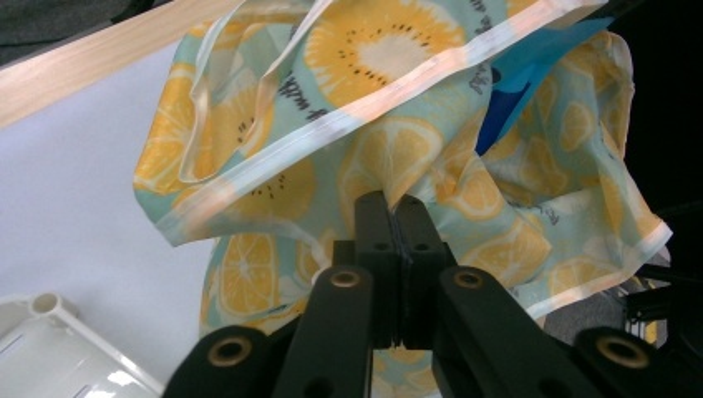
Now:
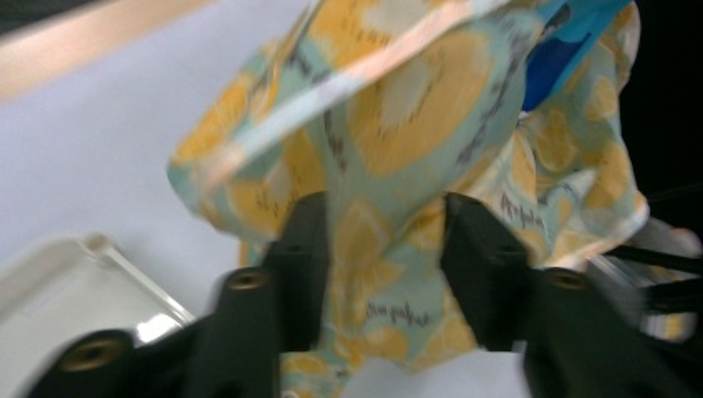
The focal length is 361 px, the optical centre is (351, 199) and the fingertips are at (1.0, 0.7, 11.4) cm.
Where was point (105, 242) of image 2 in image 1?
[55, 304]
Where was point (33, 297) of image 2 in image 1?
out of view
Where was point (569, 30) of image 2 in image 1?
[508, 83]
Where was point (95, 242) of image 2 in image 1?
[44, 305]
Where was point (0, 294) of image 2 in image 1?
out of view
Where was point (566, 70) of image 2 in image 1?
[511, 115]
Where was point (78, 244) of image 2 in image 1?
[26, 308]
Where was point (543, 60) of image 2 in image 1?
[489, 109]
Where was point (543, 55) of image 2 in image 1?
[491, 104]
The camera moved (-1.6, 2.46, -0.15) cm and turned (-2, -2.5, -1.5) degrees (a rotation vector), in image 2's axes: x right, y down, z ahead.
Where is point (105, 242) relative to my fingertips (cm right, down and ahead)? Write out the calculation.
Same point in image 1: (55, 304)
Lens distortion: small
With the camera's turn undone = (55, 304) rotated by (2, 2.5, 1.5) degrees = (81, 280)
Disparity in y = 280 - 242 = 38 px
Pixels from centre = 280 - 199 = 81 px
Depth = (focal length * move down - pixels from centre * move ahead) / disparity = (361 * 2.46 - 81 * (-0.15)) / 38 = (888.06 - (-12.15)) / 38 = 900.21 / 38 = 23.7 cm
Right of the camera: about -16.4 cm
Down from the camera: about 2.9 cm
Offset = (right, down, depth) - fingertips = (-16.4, 2.9, 23.7) - (1.0, 0.7, 11.4) = (-17.4, 2.2, 12.3) cm
Between the fingers? no
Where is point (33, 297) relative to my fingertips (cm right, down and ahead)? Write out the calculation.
Same point in image 1: out of view, so can't triangulate
Depth: about 23.9 cm
Right of the camera: about -21.3 cm
Down from the camera: about 6.6 cm
Offset = (right, down, depth) - fingertips = (-21.3, 6.6, 23.9) - (1.0, 0.7, 11.4) = (-22.3, 5.9, 12.5) cm
Between the fingers? no
